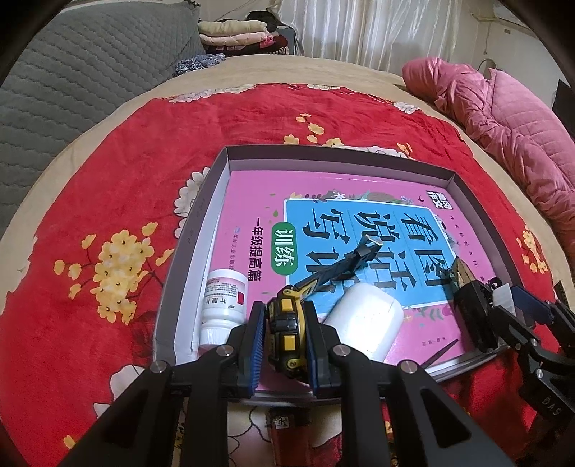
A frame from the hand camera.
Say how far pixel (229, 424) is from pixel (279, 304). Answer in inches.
Approx. 3.3 in
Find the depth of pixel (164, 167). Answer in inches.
Approx. 9.0 in
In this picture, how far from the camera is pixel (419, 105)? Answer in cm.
Approx. 55.9 cm
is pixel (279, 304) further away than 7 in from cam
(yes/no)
No
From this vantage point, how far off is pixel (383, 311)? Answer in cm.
Approx. 11.9 cm
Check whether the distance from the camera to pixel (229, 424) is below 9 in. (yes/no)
Yes
